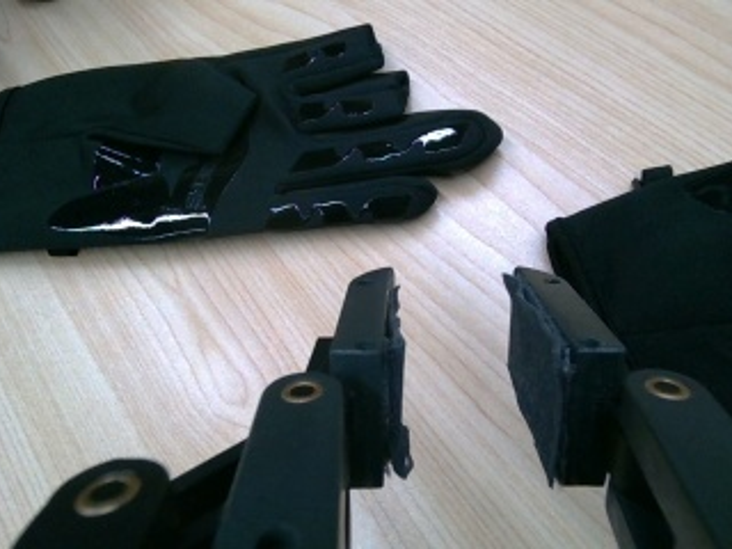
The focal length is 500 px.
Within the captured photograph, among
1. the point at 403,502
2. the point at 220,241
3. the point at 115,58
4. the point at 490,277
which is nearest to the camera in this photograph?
the point at 403,502

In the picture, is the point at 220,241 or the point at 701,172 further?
the point at 220,241

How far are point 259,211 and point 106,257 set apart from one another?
0.069 meters

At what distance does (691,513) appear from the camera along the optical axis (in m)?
0.047

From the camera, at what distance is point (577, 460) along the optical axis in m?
0.073

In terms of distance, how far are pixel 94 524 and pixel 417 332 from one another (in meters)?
0.129

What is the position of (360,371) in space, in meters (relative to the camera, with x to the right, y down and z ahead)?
(-0.001, 0.014, 0.073)

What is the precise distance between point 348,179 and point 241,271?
5.4 cm

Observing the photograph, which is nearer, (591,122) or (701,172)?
(701,172)

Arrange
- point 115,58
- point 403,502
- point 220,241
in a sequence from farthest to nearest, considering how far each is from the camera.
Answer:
1. point 115,58
2. point 220,241
3. point 403,502

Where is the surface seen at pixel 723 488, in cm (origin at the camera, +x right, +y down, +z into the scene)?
(3.8, 2.3, 4.9)

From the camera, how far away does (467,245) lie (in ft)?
0.602

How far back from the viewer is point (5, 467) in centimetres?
18.1

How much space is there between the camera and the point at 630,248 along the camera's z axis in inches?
6.09

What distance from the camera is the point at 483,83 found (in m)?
0.212

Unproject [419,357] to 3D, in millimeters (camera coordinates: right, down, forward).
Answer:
(19, 29, 170)

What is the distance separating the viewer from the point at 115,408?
7.20 inches

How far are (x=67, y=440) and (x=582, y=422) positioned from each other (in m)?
0.178

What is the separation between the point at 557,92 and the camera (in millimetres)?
204

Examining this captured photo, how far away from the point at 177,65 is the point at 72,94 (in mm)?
52

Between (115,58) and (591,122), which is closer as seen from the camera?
(591,122)

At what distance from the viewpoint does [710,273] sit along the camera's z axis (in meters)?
0.145

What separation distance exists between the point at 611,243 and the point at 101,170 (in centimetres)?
20.0
